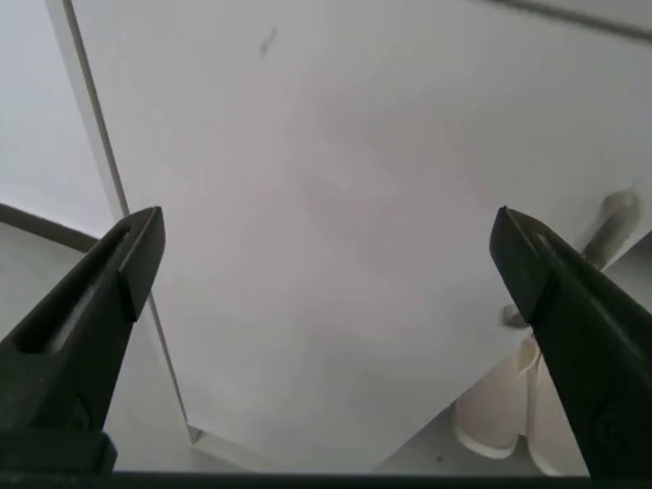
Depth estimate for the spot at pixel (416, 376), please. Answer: About 14.3 inches
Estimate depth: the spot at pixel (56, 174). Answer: About 31.0 inches
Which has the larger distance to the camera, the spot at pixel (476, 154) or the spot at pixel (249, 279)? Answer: The spot at pixel (249, 279)
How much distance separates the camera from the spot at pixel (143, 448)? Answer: About 29.8 inches
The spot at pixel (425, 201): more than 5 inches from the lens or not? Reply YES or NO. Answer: YES
